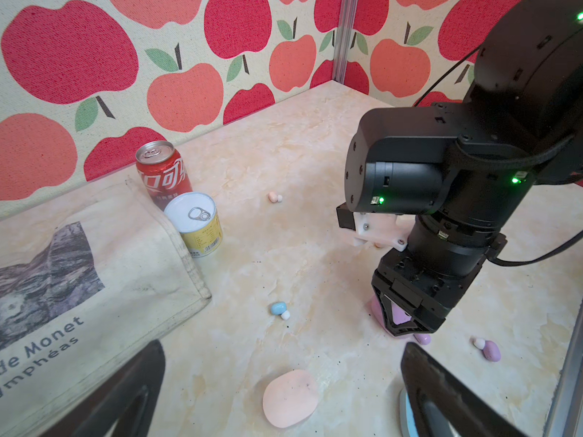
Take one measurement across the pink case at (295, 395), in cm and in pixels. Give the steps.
Physical span ≈ 5.8 cm
Endpoints: (264, 412), (316, 385)
Span in the image = sqrt((316 - 264)^2 + (412 - 385)^2) = 59 px
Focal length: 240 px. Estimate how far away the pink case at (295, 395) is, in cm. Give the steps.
Depth = focal length * physical span / span in the image = 240 * 5.8 / 59 = 23.6 cm
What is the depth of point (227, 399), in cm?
26.8
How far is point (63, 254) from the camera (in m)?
0.300
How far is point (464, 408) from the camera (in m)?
0.064
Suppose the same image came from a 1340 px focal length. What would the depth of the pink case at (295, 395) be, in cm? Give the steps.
Depth = focal length * physical span / span in the image = 1340 * 5.8 / 59 = 131.7 cm
